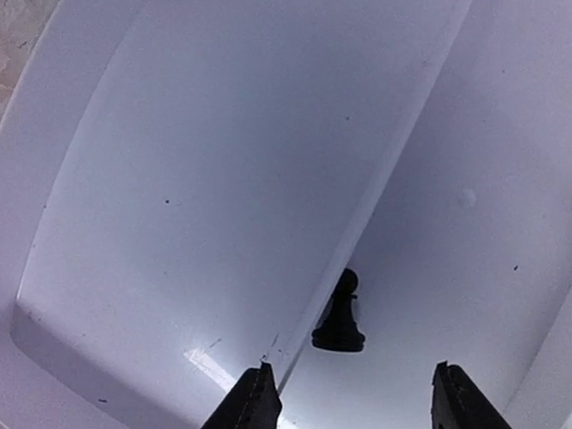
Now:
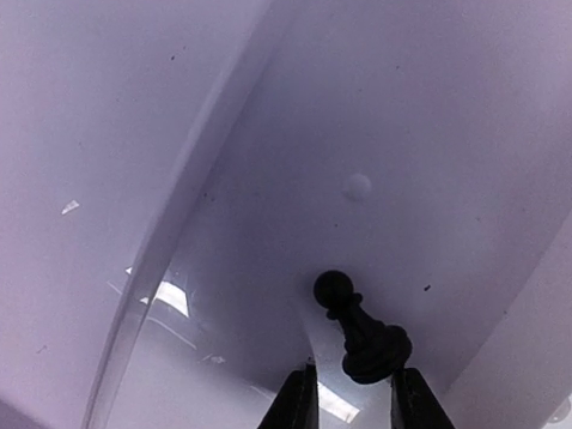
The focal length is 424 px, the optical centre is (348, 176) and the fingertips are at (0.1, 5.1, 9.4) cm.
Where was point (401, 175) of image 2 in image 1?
[494, 190]
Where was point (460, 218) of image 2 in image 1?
[533, 217]
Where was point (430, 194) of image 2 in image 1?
[513, 202]
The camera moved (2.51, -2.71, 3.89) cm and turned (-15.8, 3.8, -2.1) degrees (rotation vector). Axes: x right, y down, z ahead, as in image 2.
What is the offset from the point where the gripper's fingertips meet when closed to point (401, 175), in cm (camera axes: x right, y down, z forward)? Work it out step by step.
Same point in image 1: (494, 190)
Lens distortion: small
Corrected for the turn = (494, 190) rotated by (15.8, -3.8, 2.1) degrees = (468, 77)
Disparity in y = 77 - 175 = -98 px
Pixels from centre = 77 - 176 = -99 px
Depth = (focal length * move down - pixels from centre * move ahead) / disparity = (424 * (-2.71) - (-99) * 3.89) / (-98) = (-1149.04 - (-385.11)) / (-98) = -763.93 / (-98) = 7.8 cm
Right of the camera = (x - centre x) * depth / focal length = (401 - 348) * 7.8 / 424 = 1.0 cm
Down from the camera = (y - centre y) * depth / focal length = (175 - 176) * 7.8 / 424 = 0.0 cm
Offset = (right, down, depth) - fingertips = (1.0, 0.0, 7.8) - (0.1, 5.1, 9.4) = (0.9, -5.1, -1.6) cm
Between the fingers? no
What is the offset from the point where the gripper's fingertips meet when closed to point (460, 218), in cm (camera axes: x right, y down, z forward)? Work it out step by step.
Same point in image 1: (533, 217)
Lens distortion: significant, but it mostly cancels in the depth
Corrected for the turn = (533, 217) rotated by (15.8, -3.8, 2.1) degrees = (502, 106)
Disparity in y = 106 - 218 = -112 px
Pixels from centre = 106 - 176 = -70 px
Depth = (focal length * move down - pixels from centre * move ahead) / disparity = (424 * (-2.71) - (-70) * 3.89) / (-112) = (-1149.04 - (-272.3)) / (-112) = -876.74 / (-112) = 7.8 cm
Right of the camera = (x - centre x) * depth / focal length = (460 - 348) * 7.8 / 424 = 2.1 cm
Down from the camera = (y - centre y) * depth / focal length = (218 - 176) * 7.8 / 424 = 0.8 cm
Offset = (right, down, depth) - fingertips = (2.1, 0.8, 7.8) - (0.1, 5.1, 9.4) = (2.0, -4.3, -1.6) cm
Between the fingers? no
